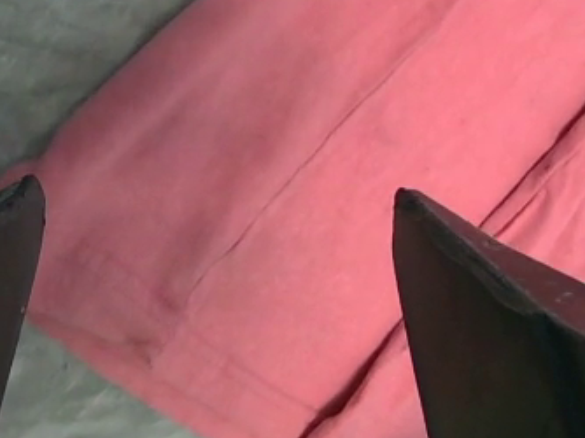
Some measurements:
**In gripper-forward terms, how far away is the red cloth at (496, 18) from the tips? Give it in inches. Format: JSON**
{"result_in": 4.9}

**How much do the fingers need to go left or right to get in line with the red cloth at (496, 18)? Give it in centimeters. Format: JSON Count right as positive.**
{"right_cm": 10.6}

